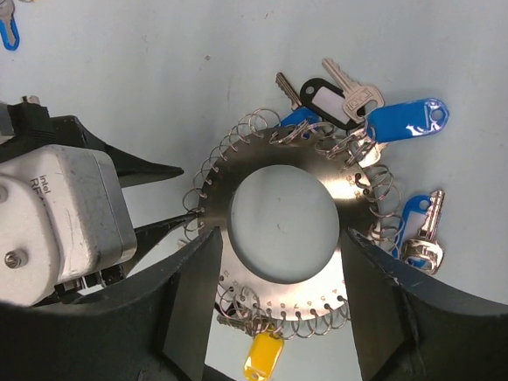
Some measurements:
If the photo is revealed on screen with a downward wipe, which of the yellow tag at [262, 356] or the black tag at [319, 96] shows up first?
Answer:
the black tag
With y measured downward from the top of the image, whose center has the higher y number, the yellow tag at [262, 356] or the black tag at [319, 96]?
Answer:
the yellow tag
